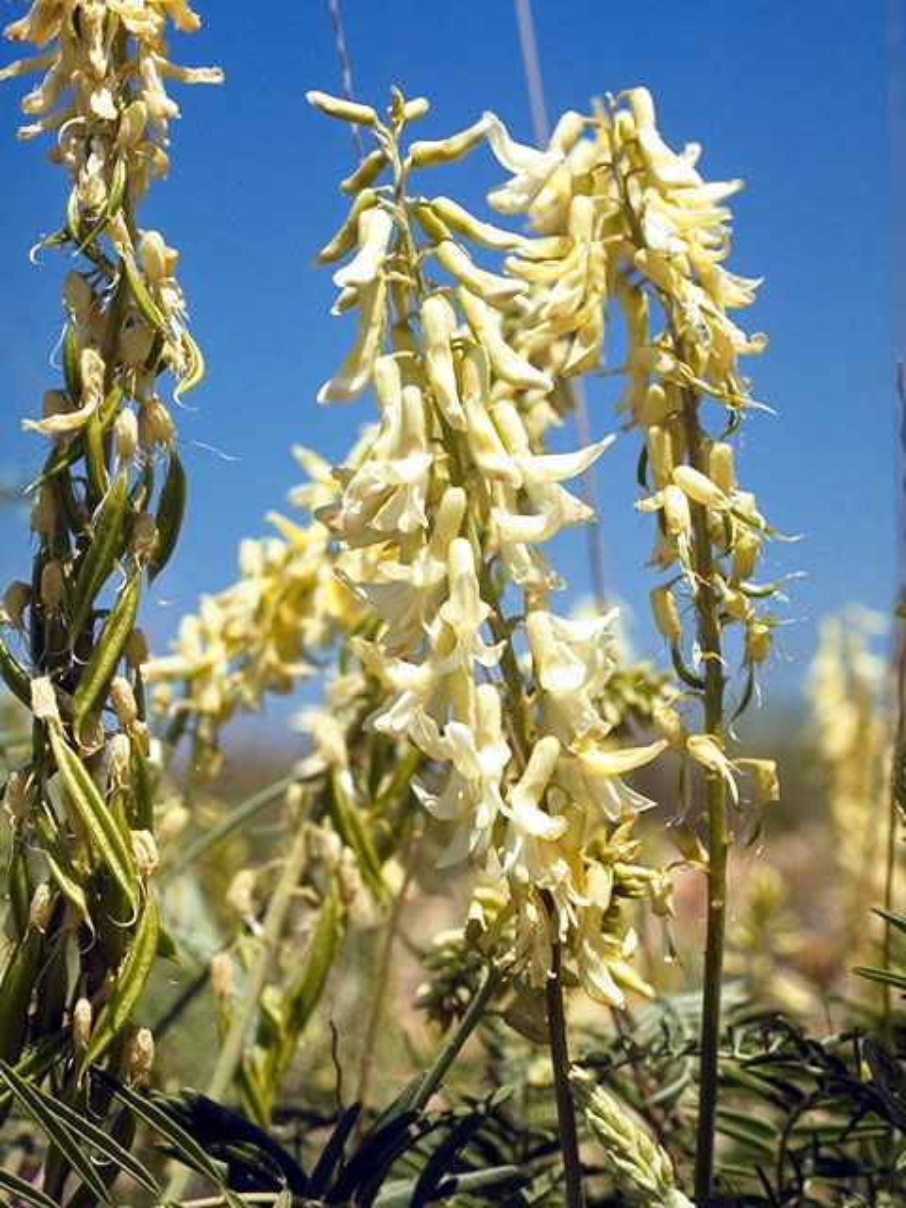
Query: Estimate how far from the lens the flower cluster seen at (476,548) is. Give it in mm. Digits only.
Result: 307
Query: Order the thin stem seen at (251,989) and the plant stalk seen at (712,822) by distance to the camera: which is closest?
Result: plant stalk
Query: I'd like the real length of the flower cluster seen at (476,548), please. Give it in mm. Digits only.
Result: 127
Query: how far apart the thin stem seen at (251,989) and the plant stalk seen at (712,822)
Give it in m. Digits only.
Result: 0.129
